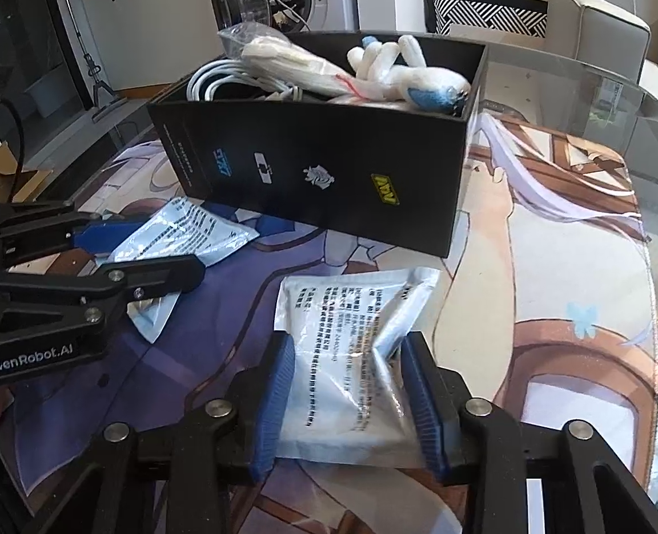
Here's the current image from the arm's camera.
Operator: Can you measure the surface at (607, 394) to the surface at (101, 63)? Give it in mm.
Robot: Roughly 2599 millimetres
Operator: Checking: how far is the surface at (229, 243) from my camera right now? Give it in mm.
Robot: Roughly 182 millimetres
Operator: distance from camera to the surface at (115, 482)? Give it in mm.
Robot: Roughly 52 millimetres
Operator: How far from the camera would you say the surface at (607, 394) is? Give it in mm.
Robot: Roughly 105 millimetres
Operator: How far away does the surface at (276, 489) sit from the point where this was shot? Give it in mm.
Robot: Roughly 108 millimetres
